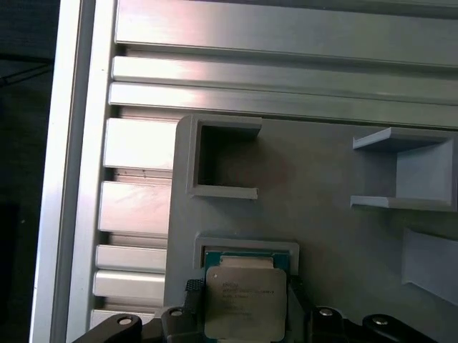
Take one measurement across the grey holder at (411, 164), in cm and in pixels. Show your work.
True size ≈ 3.7 cm
Edges: (403, 208), (407, 129)
Size in pixels = √((407 - 403)² + (208 - 129)²) = 79 px
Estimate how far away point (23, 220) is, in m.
1.011
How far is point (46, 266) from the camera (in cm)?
17.5
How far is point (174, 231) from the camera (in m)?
0.168
